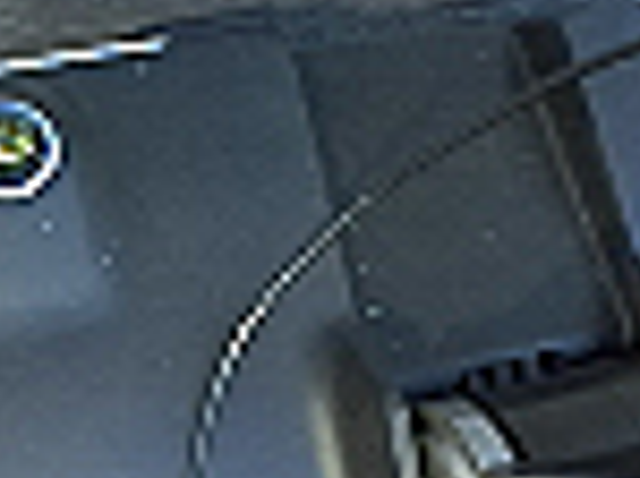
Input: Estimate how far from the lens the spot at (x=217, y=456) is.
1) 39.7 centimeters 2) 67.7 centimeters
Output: 1)
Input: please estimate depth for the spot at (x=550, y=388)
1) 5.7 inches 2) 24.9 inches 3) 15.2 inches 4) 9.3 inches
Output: 3)
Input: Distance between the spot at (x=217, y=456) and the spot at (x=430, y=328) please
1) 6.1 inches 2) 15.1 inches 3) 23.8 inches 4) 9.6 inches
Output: 1)
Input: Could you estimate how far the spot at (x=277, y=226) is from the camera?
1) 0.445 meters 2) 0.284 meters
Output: 1)
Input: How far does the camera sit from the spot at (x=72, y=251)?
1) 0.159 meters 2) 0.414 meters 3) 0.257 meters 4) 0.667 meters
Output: 2)
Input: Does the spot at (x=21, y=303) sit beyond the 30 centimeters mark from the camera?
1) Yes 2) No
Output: 1)
